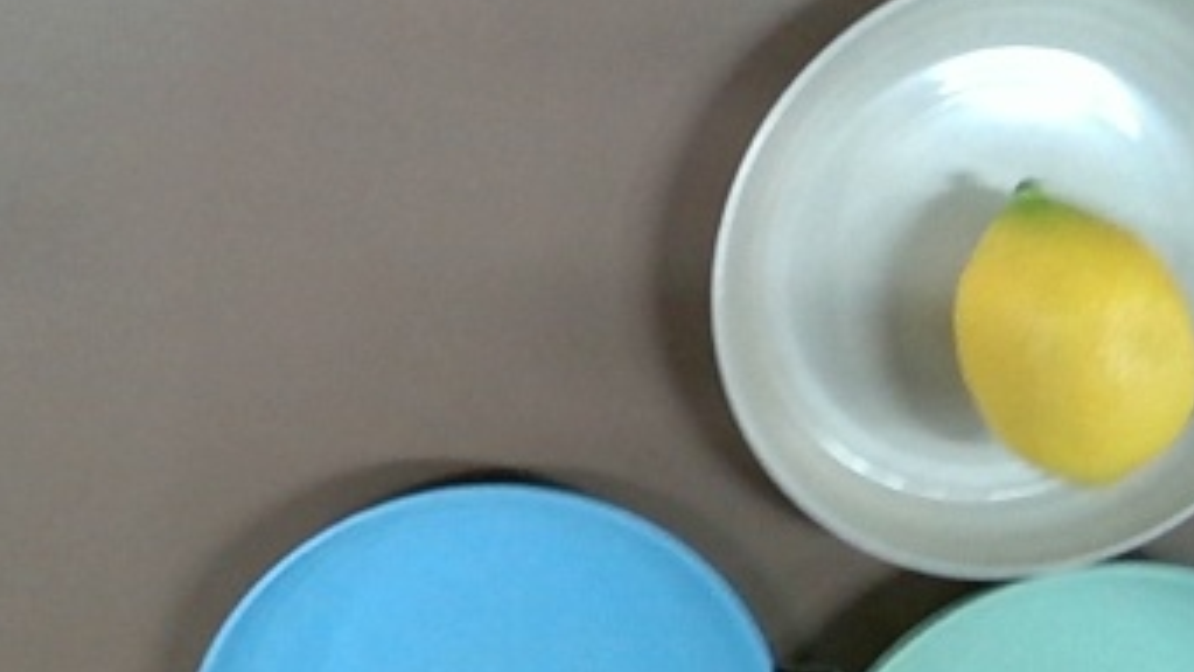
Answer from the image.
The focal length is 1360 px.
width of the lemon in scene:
7.4 centimeters
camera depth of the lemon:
38.1 centimeters
